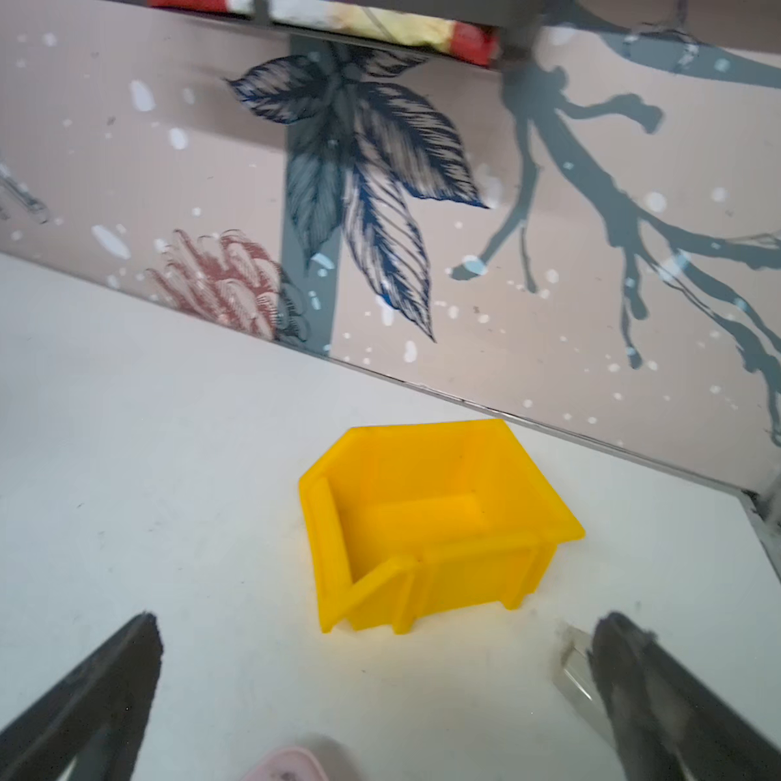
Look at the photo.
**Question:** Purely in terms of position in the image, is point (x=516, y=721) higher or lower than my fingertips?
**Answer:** Lower

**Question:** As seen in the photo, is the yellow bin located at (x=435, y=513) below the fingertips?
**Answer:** No

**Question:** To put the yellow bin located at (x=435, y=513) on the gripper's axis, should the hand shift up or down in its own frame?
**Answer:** Down

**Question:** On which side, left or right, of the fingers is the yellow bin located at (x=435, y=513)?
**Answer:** Right

